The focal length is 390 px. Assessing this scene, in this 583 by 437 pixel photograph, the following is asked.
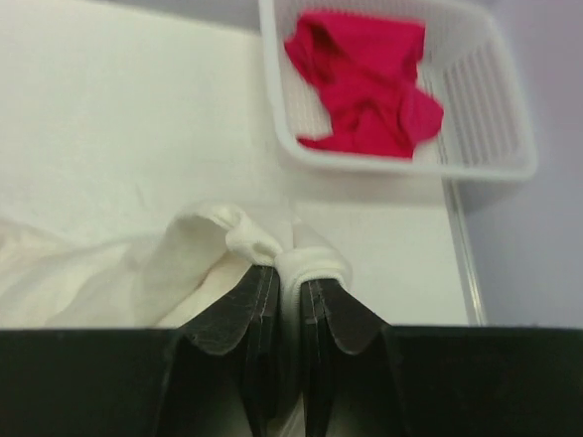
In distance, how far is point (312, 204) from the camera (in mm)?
476

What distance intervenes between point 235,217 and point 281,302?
0.040 meters

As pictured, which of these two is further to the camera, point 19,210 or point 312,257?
point 19,210

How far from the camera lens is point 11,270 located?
0.346 m

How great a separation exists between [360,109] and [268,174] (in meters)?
0.149

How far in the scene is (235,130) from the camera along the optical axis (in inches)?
18.53

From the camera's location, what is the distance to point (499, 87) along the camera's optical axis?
0.527 metres

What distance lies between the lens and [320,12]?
478mm

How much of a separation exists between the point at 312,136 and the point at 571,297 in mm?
367

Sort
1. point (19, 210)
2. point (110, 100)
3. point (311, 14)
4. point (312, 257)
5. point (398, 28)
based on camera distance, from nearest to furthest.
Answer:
point (312, 257) < point (19, 210) < point (110, 100) < point (311, 14) < point (398, 28)

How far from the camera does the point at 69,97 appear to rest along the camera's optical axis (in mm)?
414

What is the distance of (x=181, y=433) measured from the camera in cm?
3.3

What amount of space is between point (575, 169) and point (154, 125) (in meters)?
0.491

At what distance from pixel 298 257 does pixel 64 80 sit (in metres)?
0.418

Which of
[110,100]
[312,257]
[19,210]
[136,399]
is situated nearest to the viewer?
[136,399]

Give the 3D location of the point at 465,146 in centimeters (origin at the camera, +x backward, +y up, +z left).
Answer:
(-56.2, 10.4, -25.2)

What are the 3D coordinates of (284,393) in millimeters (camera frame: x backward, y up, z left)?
(-113, -50, 2)

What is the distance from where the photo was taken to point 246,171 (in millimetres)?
459

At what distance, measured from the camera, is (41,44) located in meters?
0.422

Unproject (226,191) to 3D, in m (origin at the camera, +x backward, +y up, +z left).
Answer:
(-0.444, 0.031, 0.073)

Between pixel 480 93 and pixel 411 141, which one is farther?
pixel 480 93

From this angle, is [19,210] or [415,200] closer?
[19,210]

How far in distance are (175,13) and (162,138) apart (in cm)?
19.0
